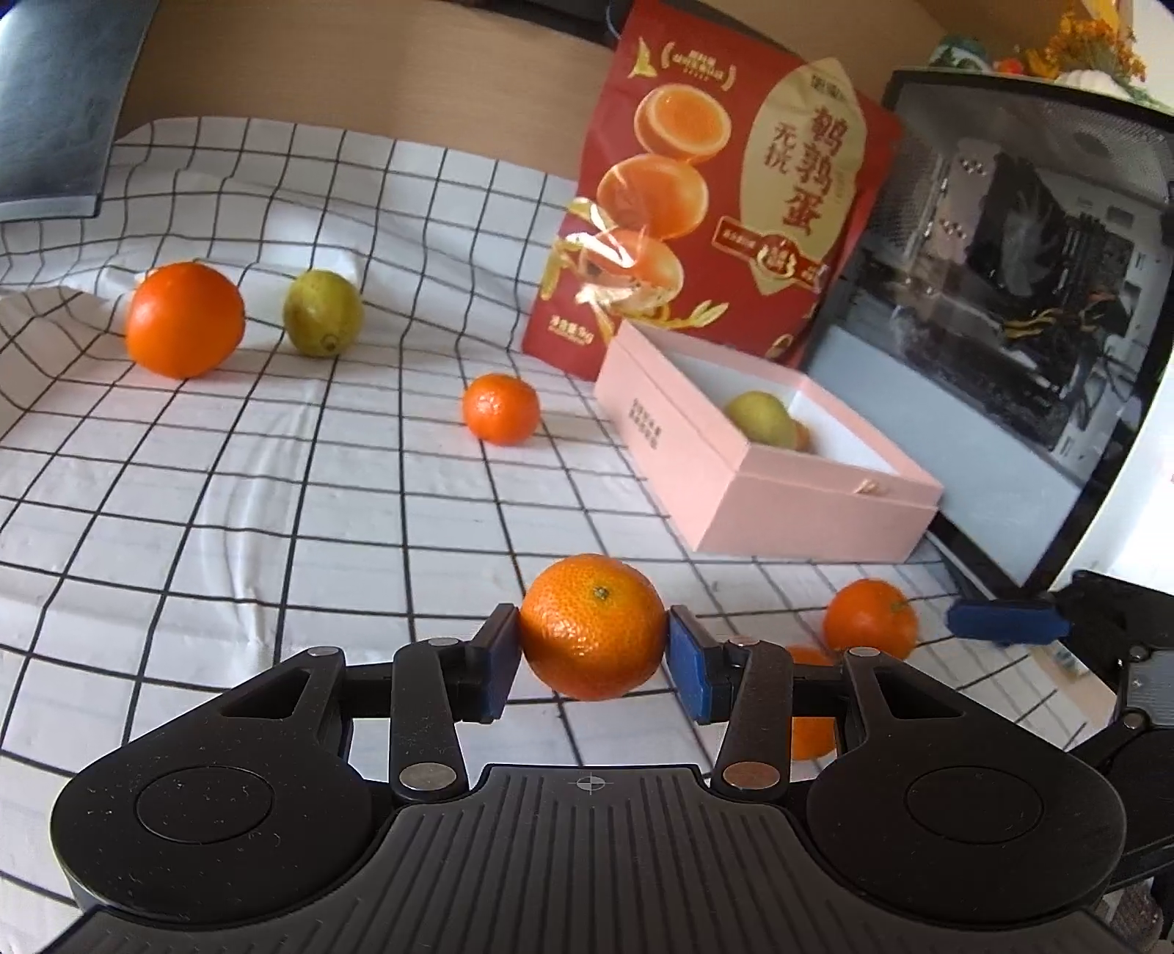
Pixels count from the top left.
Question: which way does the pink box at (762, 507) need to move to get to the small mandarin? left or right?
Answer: left

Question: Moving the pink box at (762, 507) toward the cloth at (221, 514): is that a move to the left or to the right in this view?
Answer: left

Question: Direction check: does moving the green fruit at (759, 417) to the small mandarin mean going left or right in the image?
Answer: left

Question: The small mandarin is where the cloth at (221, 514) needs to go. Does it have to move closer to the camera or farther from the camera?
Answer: farther

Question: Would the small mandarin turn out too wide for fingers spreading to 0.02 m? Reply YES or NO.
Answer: YES

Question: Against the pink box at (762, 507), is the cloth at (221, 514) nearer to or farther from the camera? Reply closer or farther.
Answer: closer

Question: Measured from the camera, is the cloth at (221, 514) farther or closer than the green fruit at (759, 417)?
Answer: closer

